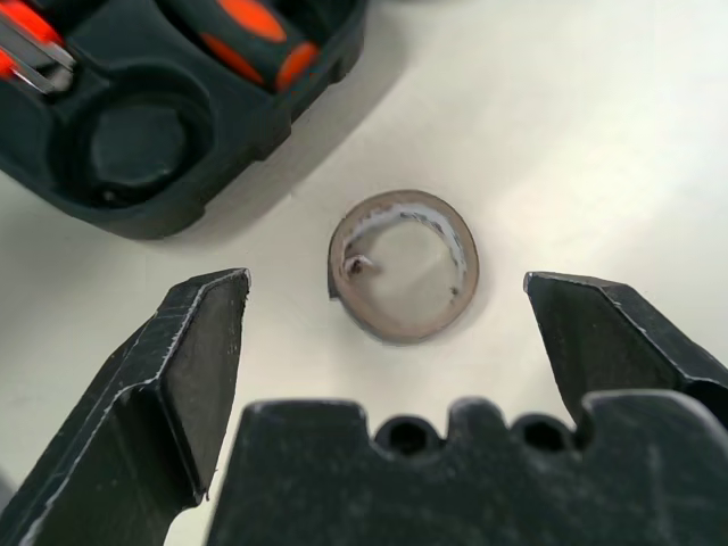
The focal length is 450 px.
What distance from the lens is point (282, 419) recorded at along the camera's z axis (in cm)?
5.2

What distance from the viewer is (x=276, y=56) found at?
164 millimetres

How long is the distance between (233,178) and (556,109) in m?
0.135

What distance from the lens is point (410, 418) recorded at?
2.17 inches

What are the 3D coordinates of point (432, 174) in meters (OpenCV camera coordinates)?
(0.030, -0.038, 0.180)

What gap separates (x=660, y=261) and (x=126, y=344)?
0.179 metres

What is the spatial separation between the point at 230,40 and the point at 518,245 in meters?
0.132

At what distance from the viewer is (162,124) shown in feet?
0.540

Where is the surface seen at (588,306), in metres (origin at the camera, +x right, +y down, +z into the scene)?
(0.041, 0.006, 0.080)

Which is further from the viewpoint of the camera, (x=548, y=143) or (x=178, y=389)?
(x=548, y=143)

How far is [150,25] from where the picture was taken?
0.171m

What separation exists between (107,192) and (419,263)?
0.116 metres

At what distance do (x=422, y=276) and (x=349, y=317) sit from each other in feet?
0.101

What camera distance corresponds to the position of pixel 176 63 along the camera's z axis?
167 mm

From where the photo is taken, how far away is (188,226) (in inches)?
6.94

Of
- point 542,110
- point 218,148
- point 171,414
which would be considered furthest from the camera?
point 542,110

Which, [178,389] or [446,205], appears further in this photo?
[446,205]

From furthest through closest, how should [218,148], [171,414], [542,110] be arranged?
[542,110], [218,148], [171,414]

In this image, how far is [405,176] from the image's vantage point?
181mm

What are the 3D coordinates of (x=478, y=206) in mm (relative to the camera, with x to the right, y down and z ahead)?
(47, -25, 176)

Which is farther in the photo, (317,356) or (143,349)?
(317,356)

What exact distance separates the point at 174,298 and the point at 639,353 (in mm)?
74

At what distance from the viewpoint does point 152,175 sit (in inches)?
6.31
